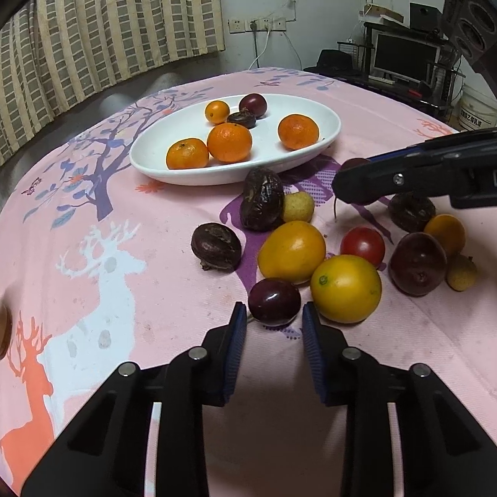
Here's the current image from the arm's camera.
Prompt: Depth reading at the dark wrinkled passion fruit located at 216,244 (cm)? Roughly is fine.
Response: Around 14 cm.

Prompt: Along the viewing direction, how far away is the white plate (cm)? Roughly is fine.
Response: Around 30 cm.

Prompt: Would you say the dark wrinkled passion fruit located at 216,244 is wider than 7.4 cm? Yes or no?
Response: No.

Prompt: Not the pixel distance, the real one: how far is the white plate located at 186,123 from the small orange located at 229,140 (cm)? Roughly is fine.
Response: Around 16 cm.

